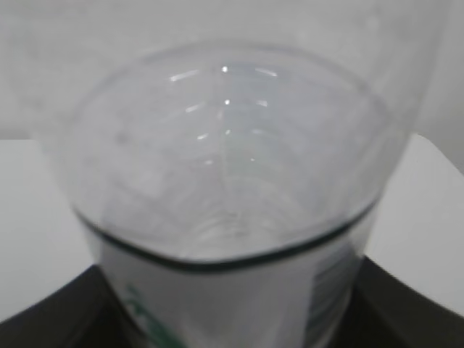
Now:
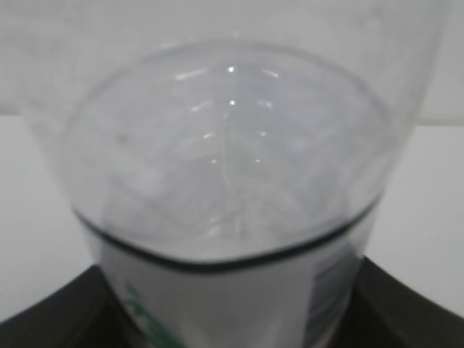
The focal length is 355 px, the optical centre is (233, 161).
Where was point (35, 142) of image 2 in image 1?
out of view
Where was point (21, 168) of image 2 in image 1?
out of view
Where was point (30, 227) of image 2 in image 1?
out of view
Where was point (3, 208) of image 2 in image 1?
out of view
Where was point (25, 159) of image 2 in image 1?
out of view
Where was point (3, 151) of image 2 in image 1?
out of view
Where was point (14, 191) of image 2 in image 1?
out of view
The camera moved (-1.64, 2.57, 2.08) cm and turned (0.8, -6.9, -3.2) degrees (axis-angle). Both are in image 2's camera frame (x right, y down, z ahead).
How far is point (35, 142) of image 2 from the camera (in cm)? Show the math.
Same point in image 1: out of view, so can't triangulate
Depth by eye ≈ 35.4 cm
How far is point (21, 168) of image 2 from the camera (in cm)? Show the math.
Same point in image 1: out of view, so can't triangulate
Depth by eye ≈ 32.0 cm
